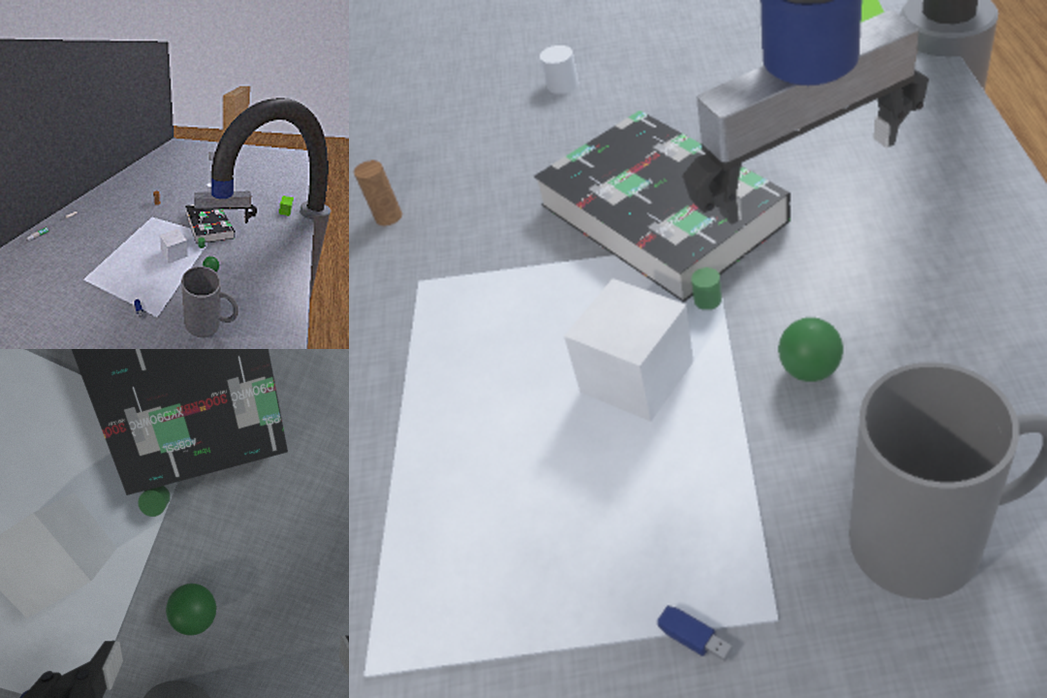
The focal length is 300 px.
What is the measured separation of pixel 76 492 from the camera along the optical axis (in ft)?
0.855

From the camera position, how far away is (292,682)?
0.299m

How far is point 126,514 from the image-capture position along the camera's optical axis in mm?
261

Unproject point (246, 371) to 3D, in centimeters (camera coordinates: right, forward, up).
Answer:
(4.6, 18.6, 9.5)

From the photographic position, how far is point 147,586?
28.4 cm

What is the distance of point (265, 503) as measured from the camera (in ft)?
0.801

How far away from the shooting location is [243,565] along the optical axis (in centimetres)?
26.5

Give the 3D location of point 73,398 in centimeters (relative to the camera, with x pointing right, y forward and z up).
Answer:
(-7.2, 23.7, 9.2)

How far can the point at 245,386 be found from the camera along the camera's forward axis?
7.45 inches

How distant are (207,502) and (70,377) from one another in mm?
134

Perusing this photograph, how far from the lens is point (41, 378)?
0.236 metres

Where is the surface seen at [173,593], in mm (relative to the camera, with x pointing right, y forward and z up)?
(1, 255, -58)

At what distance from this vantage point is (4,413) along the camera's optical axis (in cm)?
24.8
